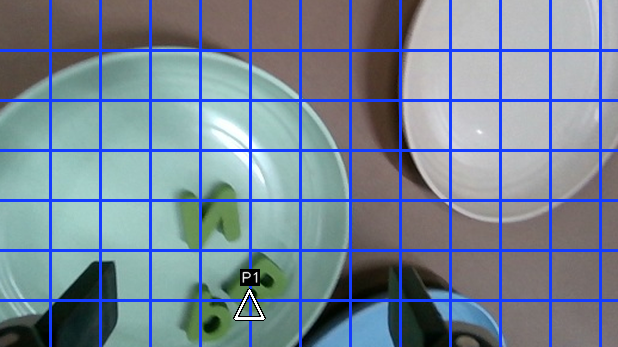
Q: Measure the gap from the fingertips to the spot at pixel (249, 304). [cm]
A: 11.4
